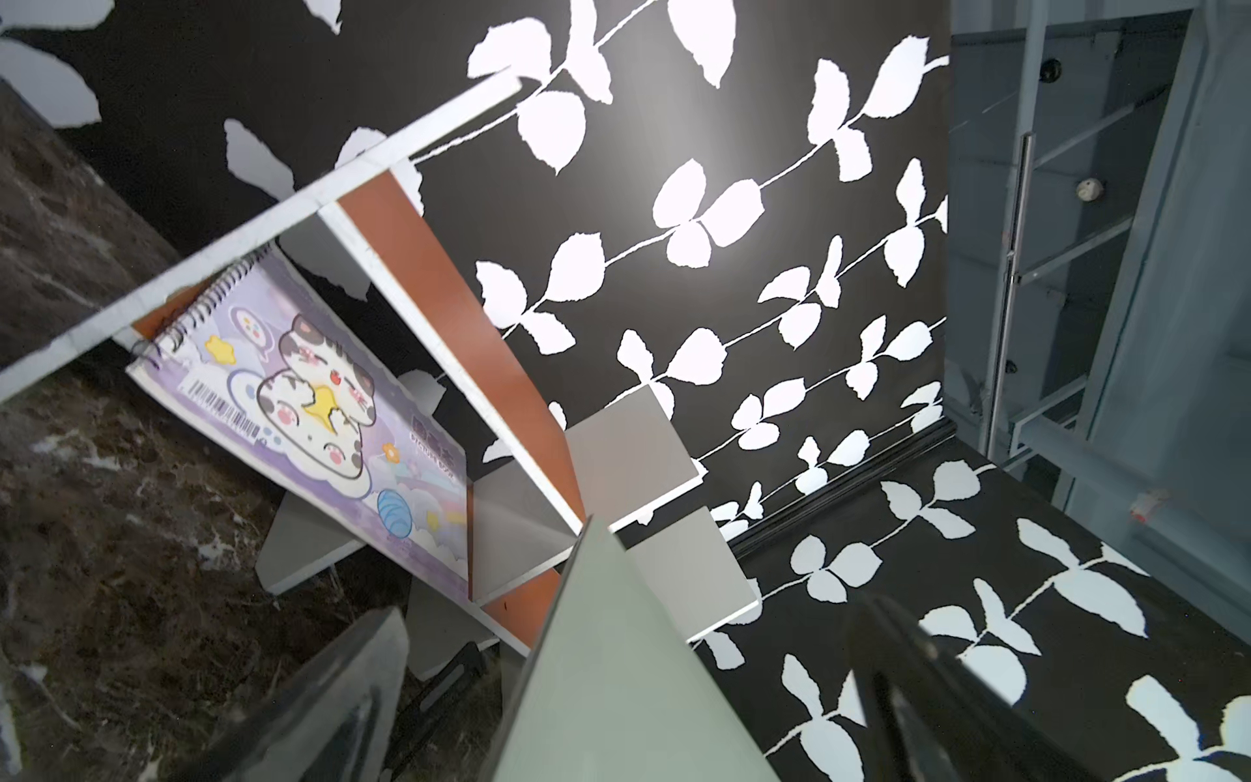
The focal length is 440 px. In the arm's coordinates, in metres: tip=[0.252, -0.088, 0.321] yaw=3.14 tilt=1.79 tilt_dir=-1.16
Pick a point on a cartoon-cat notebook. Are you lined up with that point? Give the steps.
Cartoon-cat notebook: at (258, 367)
Going straight down, the gripper lands at: (536, 676)
Offset right in the image ~ -0.166 m
Offset up in the image ~ 0.195 m
Image right, in the arm's axes = (cos(yaw), sin(yaw)) = (cos(3.14), sin(3.14)) = (-1.000, 0.002)
Image up, in the arm's axes = (-sin(yaw), cos(yaw)) = (-0.002, -1.000)
Move = offset right * image right + offset up * image up = -0.166 * (-1.000, 0.002) + 0.195 * (-0.002, -1.000) = (0.166, -0.195) m
Target = tip + move = (0.252, -0.088) + (0.166, -0.195) = (0.418, -0.283) m
Length of the move = sqrt(0.166**2 + (-0.195)**2) = 0.256 m
Lined up (within 0.02 m)? 0.256 >= 0.02, so no
